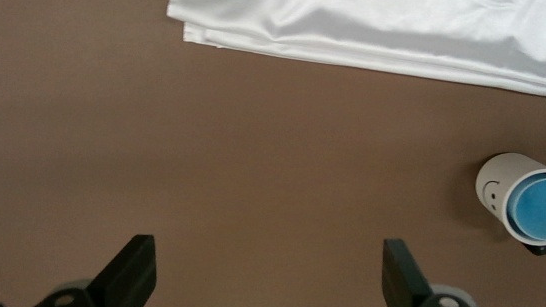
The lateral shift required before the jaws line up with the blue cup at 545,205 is 0.31 metres to the right.
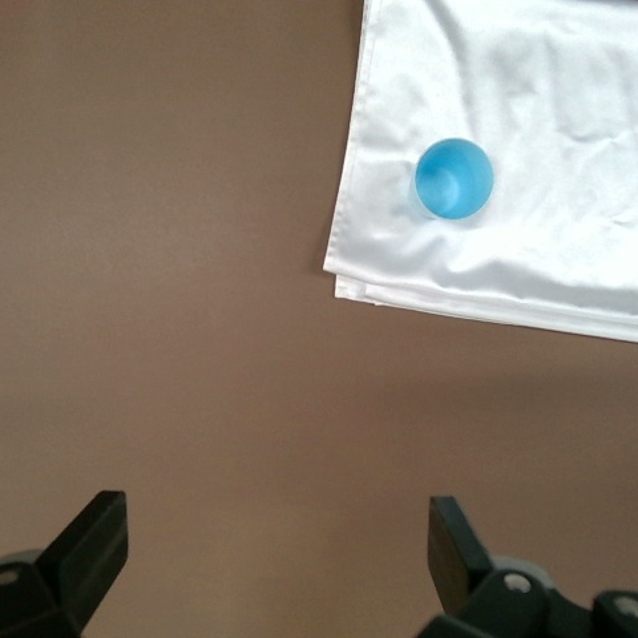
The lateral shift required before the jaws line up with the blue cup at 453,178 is 0.14 metres to the right.
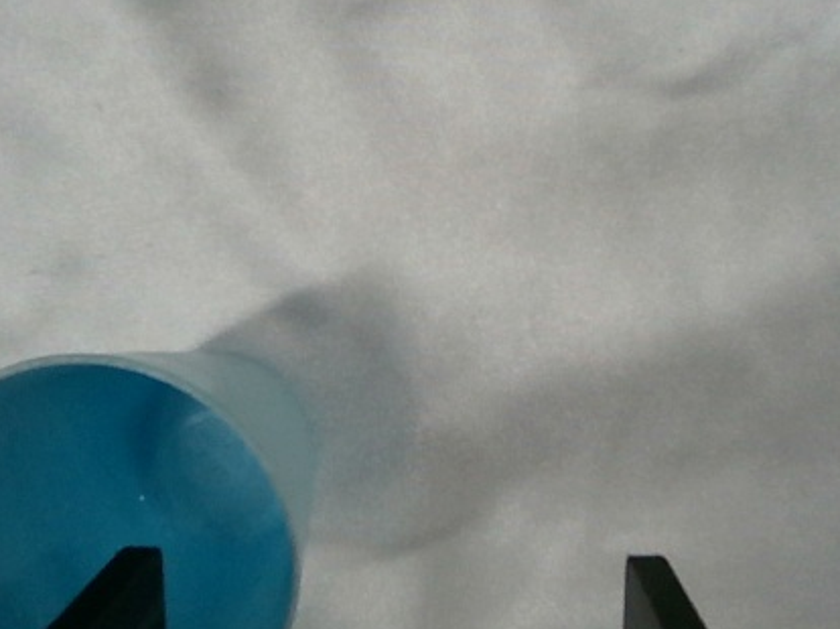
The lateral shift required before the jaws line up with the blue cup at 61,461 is 0.08 metres to the left.
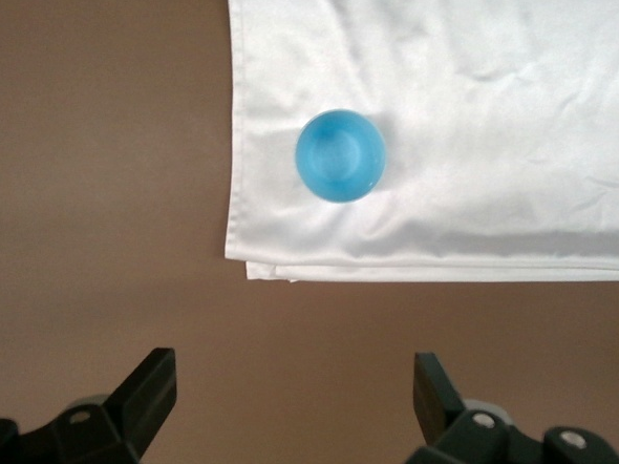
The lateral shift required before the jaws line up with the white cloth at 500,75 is 0.19 metres to the right.
